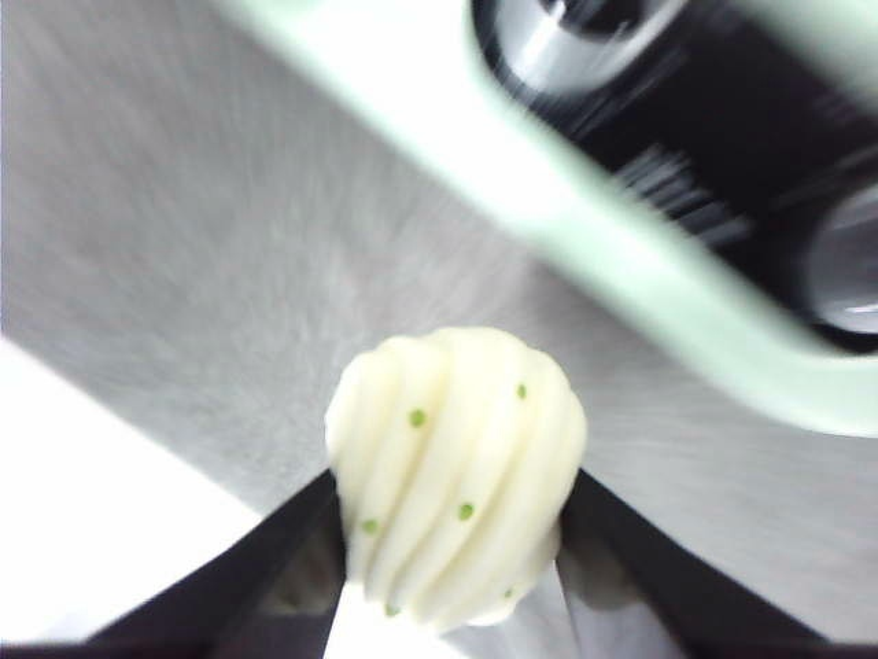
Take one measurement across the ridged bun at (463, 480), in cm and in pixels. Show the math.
Physical span ≈ 5.0 cm
Edge pixels: (440, 330), (486, 624)
Span in the image = sqrt((486 - 440)^2 + (624 - 330)^2) = 298 px
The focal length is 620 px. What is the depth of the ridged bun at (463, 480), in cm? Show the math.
Depth = focal length * physical span / span in the image = 620 * 5.0 / 298 = 10.4 cm
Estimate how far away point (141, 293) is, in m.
0.21
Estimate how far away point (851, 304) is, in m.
0.13
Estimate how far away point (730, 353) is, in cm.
14.2
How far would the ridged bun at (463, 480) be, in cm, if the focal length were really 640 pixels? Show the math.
Depth = focal length * physical span / span in the image = 640 * 5.0 / 298 = 10.7 cm
